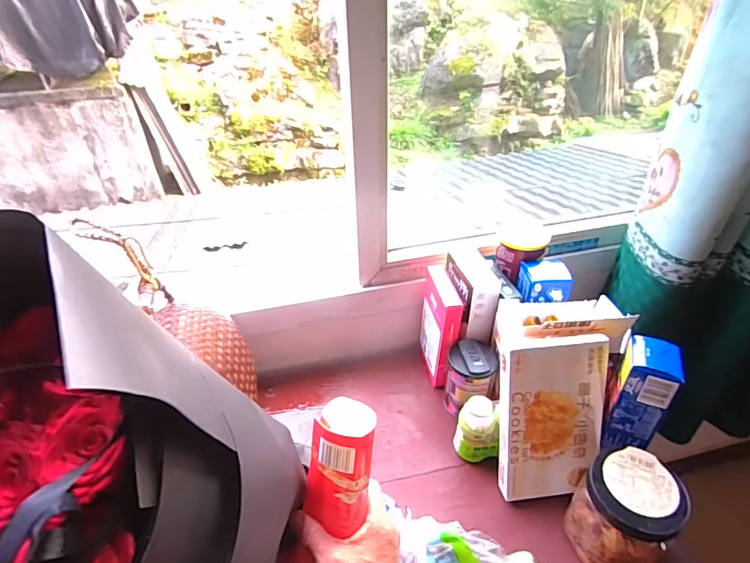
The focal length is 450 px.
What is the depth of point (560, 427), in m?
0.513
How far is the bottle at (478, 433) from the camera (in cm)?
57.2
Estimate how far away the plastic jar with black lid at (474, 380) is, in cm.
62.0
